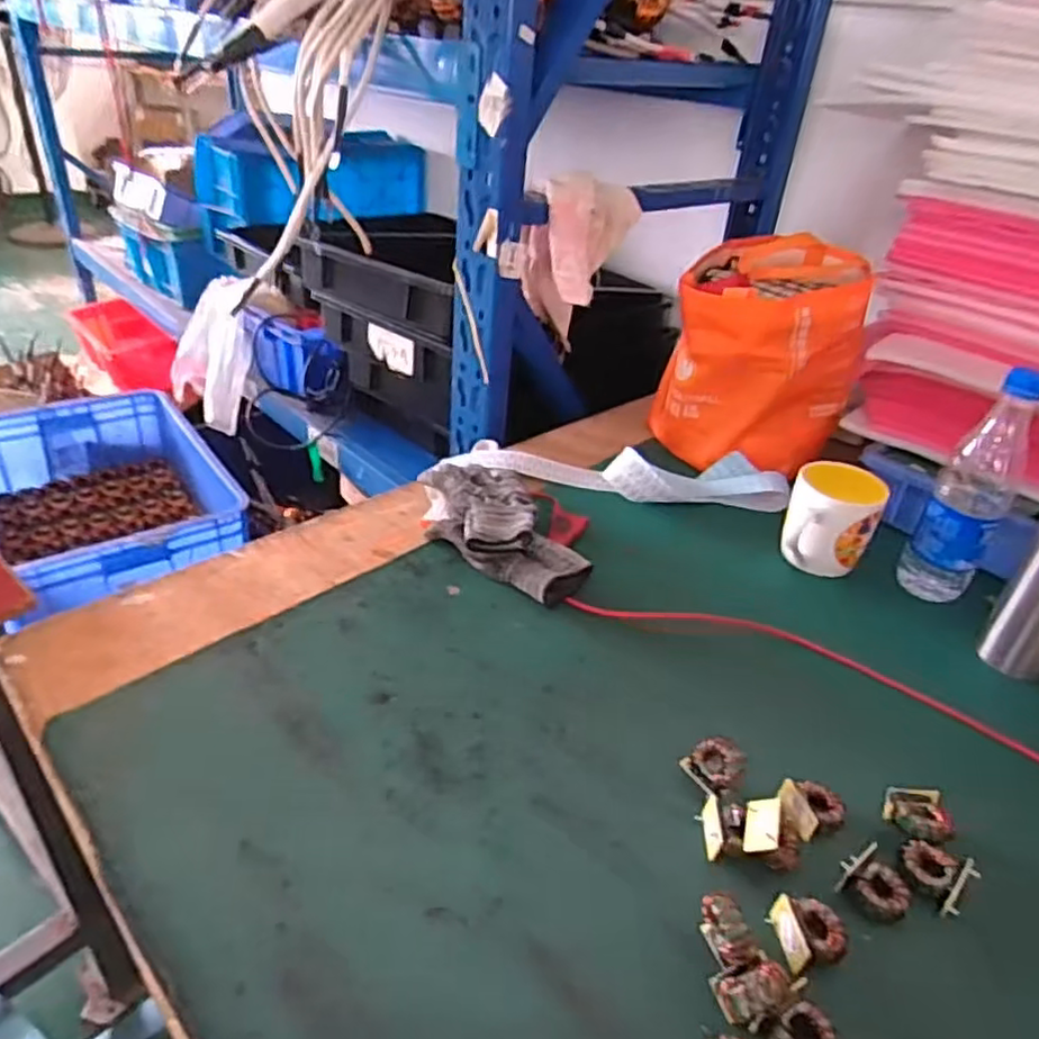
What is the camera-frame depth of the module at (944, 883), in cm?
47.0
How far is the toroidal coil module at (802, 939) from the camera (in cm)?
43.1
